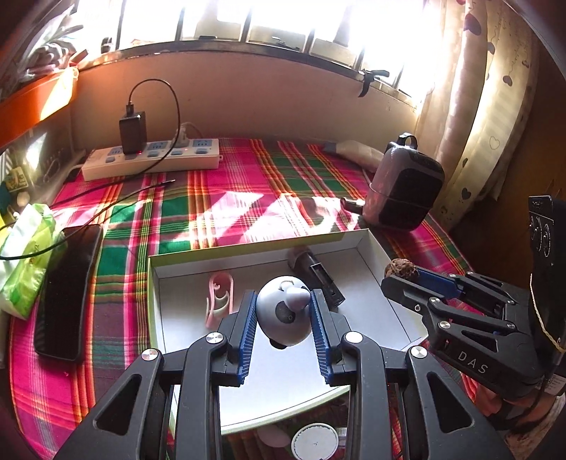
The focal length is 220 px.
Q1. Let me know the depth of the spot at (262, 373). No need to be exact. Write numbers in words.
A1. Six inches.

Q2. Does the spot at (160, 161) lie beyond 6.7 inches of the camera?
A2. Yes.

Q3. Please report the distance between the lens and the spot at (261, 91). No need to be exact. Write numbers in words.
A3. Fifteen inches.

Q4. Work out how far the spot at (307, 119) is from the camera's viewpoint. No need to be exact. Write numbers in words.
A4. Eighteen inches.

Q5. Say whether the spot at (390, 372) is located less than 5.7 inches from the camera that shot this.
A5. Yes.

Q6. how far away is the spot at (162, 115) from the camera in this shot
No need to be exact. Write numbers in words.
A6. Fourteen inches.

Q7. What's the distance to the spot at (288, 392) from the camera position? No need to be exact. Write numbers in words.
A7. Six inches.

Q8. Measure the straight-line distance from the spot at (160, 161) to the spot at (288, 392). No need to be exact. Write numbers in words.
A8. Thirteen inches.

